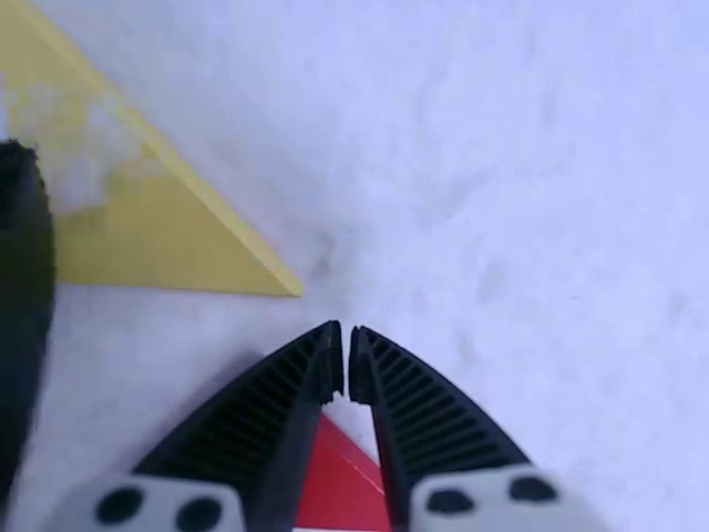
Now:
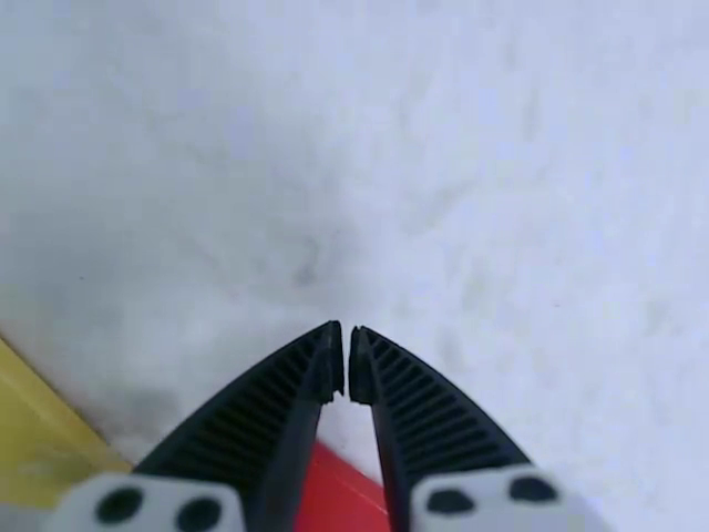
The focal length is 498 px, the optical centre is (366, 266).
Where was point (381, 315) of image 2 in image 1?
[396, 309]
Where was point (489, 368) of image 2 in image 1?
[504, 360]
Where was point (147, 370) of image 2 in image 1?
[160, 370]
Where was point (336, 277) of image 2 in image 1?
[350, 272]
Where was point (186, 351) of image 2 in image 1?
[199, 350]
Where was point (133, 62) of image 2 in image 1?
[141, 58]
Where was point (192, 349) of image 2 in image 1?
[205, 348]
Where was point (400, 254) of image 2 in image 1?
[414, 247]
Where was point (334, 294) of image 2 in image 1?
[348, 289]
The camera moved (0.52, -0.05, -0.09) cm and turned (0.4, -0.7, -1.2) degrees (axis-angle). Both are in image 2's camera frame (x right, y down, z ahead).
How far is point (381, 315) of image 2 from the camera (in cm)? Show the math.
Same point in image 1: (396, 309)
Lens distortion: small
With the camera's turn undone = (396, 309) rotated by (-0.4, 0.7, 1.2) degrees = (401, 313)
Shift in x = 401 - 381 = 20 px
Pixels from centre = 401 - 366 = 35 px
Depth = (focal length × move right - pixels from centre × move ahead) / shift = (498 × 0.52 - 35 × (-0.09)) / 20 = (258.96 - (-3.15)) / 20 = 262.11 / 20 = 13.1 cm
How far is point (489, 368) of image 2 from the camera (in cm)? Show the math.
Same point in image 1: (504, 360)
Lens distortion: small
With the camera's turn undone = (504, 360) rotated by (-0.4, 0.7, 1.2) degrees = (509, 367)
Shift in x = 509 - 489 = 20 px
Pixels from centre = 509 - 366 = 143 px
Depth = (focal length × move right - pixels from centre × move ahead) / shift = (498 × 0.52 - 143 × (-0.09)) / 20 = (258.96 - (-12.87)) / 20 = 271.83 / 20 = 13.6 cm
